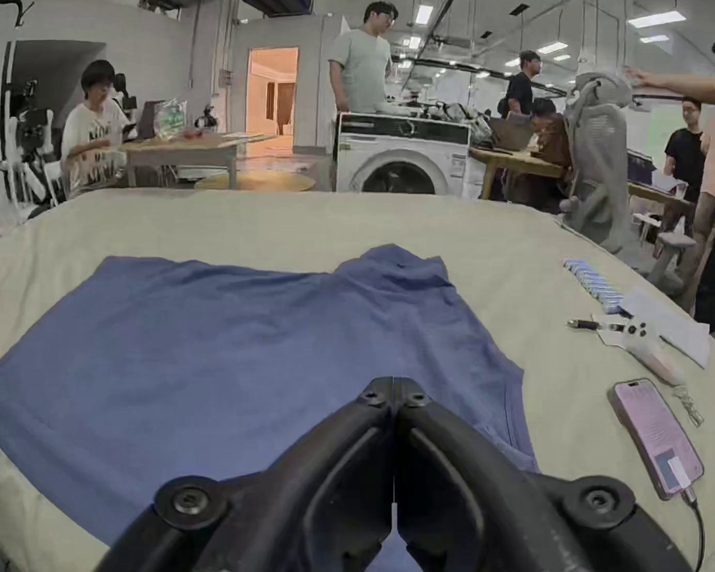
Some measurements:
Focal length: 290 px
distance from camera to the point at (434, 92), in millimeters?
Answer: roughly 6217 millimeters
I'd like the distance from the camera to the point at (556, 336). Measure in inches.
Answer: roughly 13 inches
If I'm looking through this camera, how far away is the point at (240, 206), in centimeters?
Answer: roughly 81 centimeters
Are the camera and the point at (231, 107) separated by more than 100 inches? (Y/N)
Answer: Y
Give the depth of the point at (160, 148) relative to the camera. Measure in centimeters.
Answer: roughly 96 centimeters
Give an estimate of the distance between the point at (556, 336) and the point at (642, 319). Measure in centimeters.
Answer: roughly 16 centimeters
